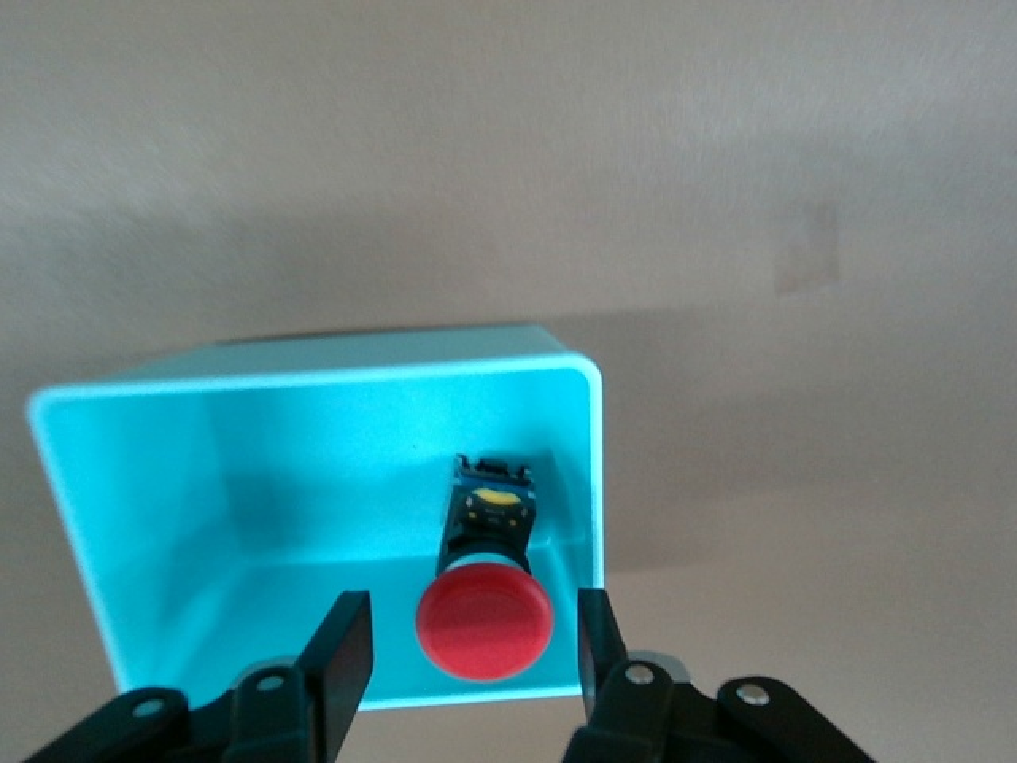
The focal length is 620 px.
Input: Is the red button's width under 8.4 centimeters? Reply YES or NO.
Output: YES
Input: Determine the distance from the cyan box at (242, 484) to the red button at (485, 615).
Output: Roughly 11.8 centimeters.
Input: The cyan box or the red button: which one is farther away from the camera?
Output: The more distant is the cyan box.
